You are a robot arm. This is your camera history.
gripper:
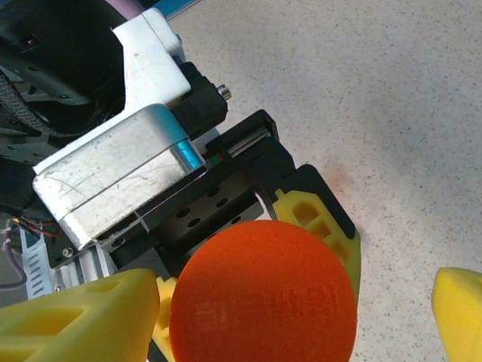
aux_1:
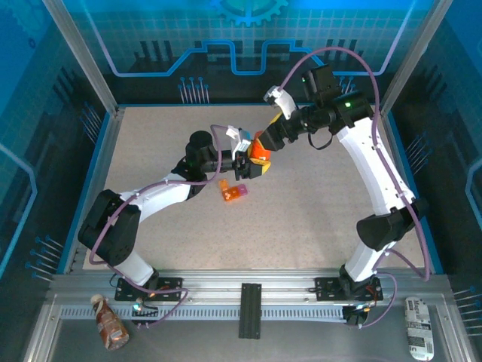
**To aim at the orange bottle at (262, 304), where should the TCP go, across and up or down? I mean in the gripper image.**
Go 0.008m to the left and 0.003m down.

